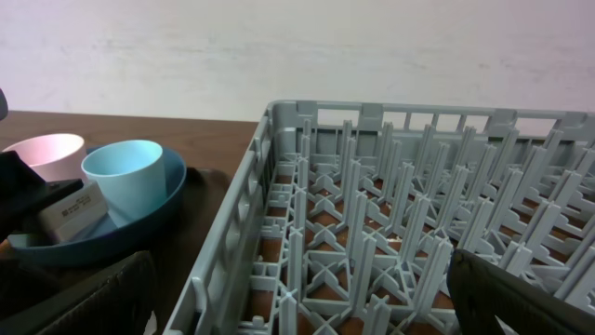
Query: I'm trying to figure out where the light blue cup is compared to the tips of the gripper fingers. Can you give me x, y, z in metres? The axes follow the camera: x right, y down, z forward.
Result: [-0.147, -0.031, 0.195]
